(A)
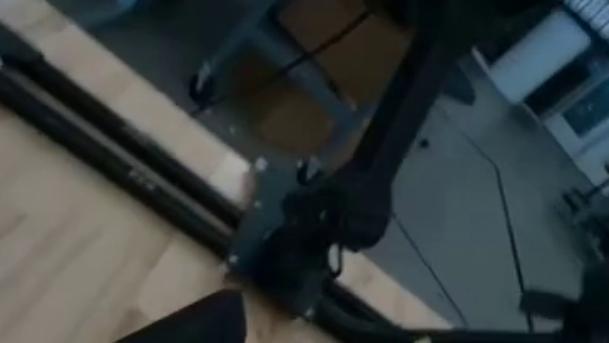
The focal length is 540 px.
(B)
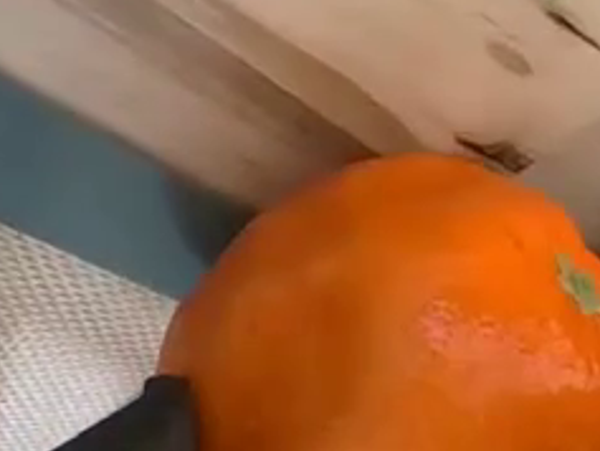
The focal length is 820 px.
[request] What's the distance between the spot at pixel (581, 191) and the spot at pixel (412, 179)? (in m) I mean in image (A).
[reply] 3.11 m
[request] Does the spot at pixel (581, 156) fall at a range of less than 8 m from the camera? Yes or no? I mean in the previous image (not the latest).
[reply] yes
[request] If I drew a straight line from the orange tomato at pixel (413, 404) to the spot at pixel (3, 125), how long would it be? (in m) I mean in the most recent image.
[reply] 0.07 m
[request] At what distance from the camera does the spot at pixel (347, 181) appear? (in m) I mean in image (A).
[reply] 0.56 m
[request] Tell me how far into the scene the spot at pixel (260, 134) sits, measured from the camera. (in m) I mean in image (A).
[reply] 2.47 m
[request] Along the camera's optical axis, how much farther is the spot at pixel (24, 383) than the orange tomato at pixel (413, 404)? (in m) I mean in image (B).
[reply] 0.08 m
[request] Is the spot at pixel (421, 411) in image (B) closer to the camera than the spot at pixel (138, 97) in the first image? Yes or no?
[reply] yes
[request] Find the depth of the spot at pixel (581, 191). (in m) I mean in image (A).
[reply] 5.51 m
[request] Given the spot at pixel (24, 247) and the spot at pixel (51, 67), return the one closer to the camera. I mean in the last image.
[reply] the spot at pixel (51, 67)
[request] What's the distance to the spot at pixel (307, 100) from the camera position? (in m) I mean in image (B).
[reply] 0.12 m
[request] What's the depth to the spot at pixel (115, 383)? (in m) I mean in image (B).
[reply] 0.17 m
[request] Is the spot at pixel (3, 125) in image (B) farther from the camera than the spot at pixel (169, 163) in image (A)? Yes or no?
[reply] no
